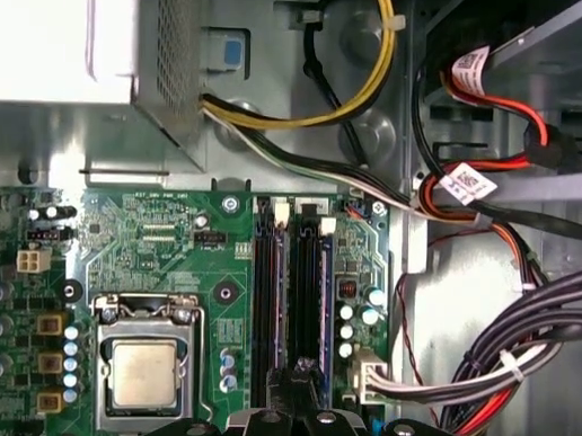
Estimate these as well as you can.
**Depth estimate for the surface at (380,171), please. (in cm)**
Estimated at 23.6 cm.

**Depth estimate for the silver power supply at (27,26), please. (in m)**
It's roughly 0.071 m from the lens.

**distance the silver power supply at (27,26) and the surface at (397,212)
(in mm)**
Around 194 mm, point to point.

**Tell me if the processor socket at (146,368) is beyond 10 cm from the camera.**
Yes

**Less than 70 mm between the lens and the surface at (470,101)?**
No

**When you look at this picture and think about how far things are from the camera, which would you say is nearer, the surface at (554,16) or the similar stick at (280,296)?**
The surface at (554,16), it seems.

